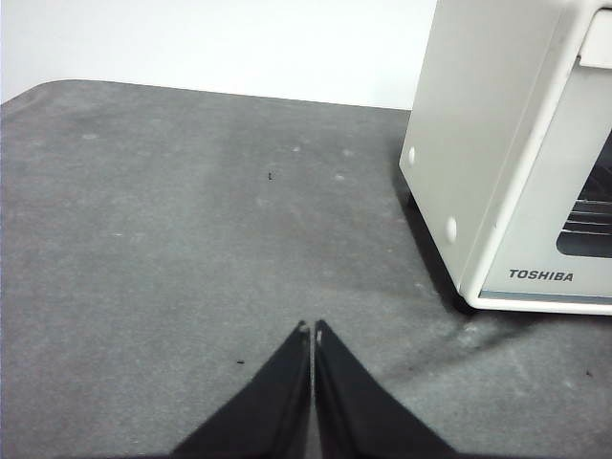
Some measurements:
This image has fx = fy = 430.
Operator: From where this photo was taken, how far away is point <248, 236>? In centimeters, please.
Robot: 35.9 cm
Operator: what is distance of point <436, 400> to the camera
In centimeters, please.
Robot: 24.5 cm
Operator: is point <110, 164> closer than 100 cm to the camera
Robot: yes
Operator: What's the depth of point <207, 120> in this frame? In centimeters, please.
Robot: 57.2 cm
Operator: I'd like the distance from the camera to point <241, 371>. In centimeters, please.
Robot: 24.7 cm
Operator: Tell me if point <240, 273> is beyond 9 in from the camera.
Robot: yes
